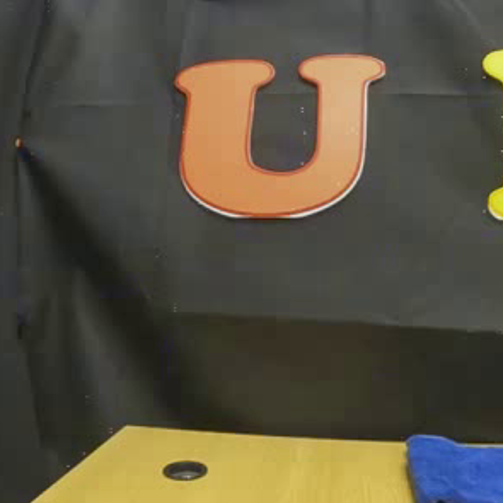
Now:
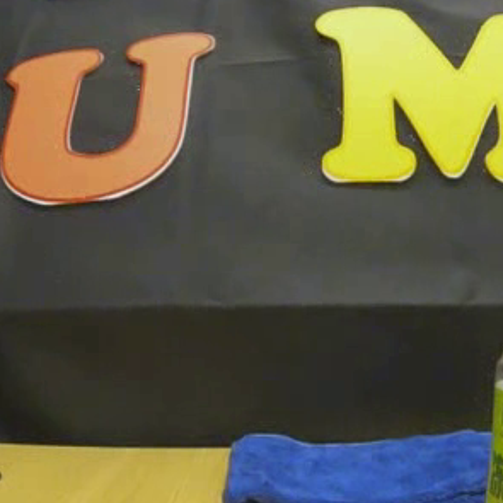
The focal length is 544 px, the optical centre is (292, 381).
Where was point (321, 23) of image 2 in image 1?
[487, 62]
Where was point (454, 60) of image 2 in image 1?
out of view
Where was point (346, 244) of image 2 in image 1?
out of view
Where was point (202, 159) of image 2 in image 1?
[378, 186]
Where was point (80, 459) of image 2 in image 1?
[269, 450]
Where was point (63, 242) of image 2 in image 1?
[252, 255]
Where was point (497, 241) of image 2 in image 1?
out of view
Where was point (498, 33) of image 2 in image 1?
out of view
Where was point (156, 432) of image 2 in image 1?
[331, 426]
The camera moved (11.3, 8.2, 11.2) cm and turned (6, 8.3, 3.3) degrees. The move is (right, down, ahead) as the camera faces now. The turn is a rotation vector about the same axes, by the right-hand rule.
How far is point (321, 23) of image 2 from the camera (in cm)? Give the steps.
Match in image 1: (487, 62)
Lens distortion: too large to triangulate
Estimated depth ≈ 57.4 cm
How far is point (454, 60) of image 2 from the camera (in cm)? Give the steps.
Match in image 1: out of view, so can't triangulate
Estimated depth ≈ 56.0 cm
